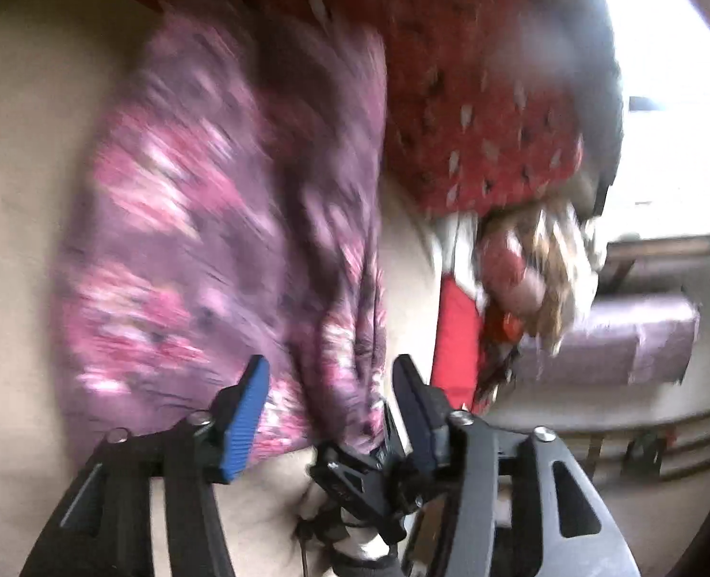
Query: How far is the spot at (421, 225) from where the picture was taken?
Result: Maybe 0.450 m.
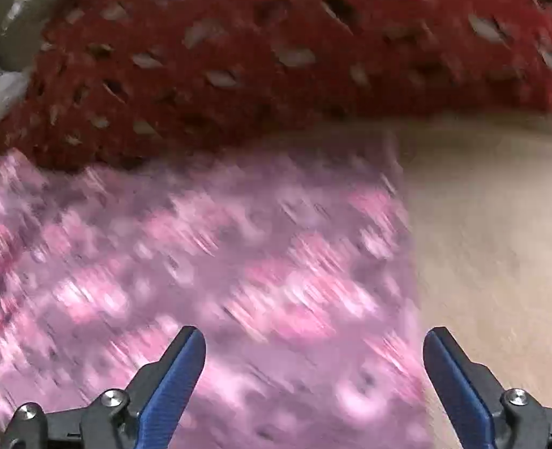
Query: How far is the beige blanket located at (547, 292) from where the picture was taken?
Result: Maybe 0.112 m.
